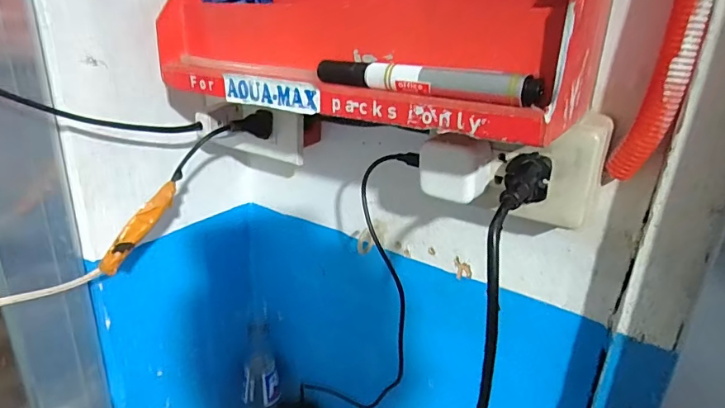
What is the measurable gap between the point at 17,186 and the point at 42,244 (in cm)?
5.3

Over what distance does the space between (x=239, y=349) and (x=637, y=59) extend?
1.799 ft

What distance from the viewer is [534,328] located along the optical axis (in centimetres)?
41.2

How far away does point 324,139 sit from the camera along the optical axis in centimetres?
48.0

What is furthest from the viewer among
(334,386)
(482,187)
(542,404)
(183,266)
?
(334,386)

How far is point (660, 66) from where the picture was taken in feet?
0.916

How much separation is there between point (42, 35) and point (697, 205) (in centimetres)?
47.7

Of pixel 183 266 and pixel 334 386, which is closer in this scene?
pixel 183 266

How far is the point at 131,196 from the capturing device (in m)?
0.427

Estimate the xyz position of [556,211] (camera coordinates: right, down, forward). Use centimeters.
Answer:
(13.5, 0.5, 32.1)

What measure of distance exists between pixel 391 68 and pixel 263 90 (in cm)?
9.8

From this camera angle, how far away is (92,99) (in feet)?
1.237

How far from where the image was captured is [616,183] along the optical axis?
330mm

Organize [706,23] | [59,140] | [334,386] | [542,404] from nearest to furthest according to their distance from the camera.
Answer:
[706,23] < [59,140] < [542,404] < [334,386]

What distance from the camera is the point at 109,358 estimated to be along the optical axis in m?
0.467

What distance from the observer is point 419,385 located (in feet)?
1.658

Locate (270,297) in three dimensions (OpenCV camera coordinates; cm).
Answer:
(-11.9, 12.1, 59.7)

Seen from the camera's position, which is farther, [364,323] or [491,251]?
[364,323]

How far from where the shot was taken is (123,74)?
0.398 metres

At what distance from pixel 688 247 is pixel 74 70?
0.461 meters

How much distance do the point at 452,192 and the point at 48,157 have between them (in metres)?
0.329

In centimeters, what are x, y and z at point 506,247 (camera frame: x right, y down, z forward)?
(12.5, 3.8, 40.1)

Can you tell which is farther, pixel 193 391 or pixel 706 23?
pixel 193 391
